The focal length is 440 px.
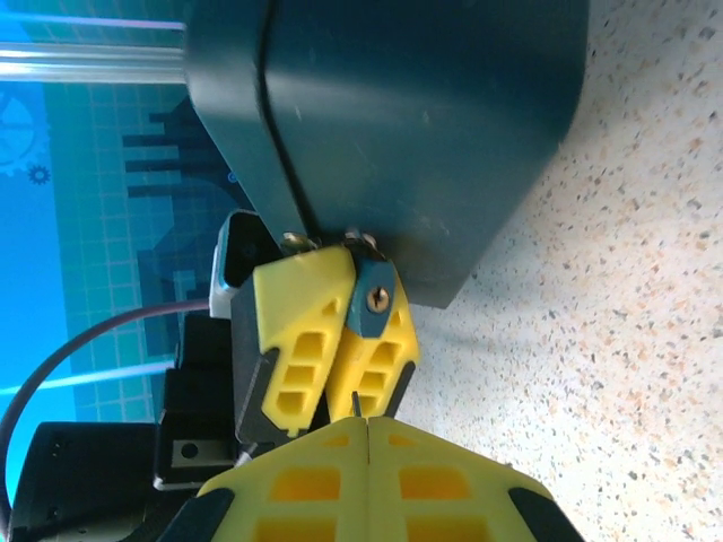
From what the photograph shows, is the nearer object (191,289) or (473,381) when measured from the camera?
(473,381)

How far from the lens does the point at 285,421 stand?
150mm

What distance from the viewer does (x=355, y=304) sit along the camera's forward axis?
0.14 meters

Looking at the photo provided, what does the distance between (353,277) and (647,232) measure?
0.11 m

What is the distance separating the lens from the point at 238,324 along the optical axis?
0.532 feet

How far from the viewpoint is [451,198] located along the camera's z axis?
4.62 inches

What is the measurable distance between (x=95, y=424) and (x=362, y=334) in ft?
0.55

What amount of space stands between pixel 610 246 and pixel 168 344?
2.286 ft

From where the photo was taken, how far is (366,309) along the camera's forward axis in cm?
13.7

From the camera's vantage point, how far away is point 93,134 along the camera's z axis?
2.340ft

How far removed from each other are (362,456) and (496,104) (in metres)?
0.07

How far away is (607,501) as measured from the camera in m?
0.19

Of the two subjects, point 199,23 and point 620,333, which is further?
point 620,333

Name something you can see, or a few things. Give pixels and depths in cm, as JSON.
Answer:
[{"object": "key", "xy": [356, 404], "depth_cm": 15.0}, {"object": "padlock", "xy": [371, 296], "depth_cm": 13.7}, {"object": "box", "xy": [408, 125], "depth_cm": 9.3}]

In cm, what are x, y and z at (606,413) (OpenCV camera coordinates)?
(10.4, 5.9, 18.8)

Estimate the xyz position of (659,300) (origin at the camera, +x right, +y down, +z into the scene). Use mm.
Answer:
(107, 9, 159)

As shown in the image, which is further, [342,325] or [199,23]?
[342,325]

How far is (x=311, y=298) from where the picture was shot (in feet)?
0.45
